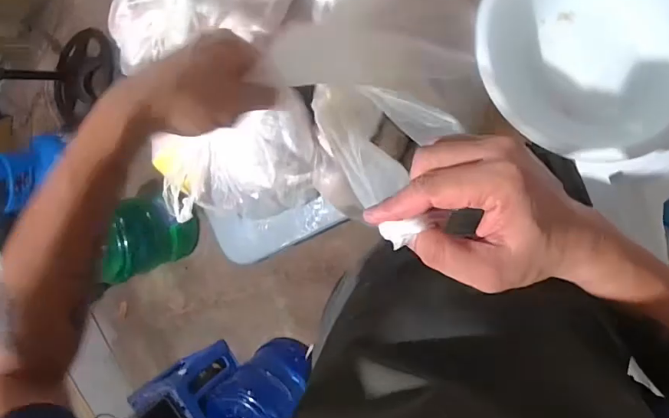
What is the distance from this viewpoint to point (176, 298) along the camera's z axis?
178.2cm

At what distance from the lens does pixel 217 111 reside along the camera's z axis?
12.90 inches

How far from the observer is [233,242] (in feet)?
2.454

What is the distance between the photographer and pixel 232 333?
1720 mm

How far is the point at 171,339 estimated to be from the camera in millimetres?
1854

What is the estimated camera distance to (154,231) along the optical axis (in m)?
1.564

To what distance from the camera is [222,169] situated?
62.2 centimetres

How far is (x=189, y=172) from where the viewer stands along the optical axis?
634 mm

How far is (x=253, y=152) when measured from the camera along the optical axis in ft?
1.948
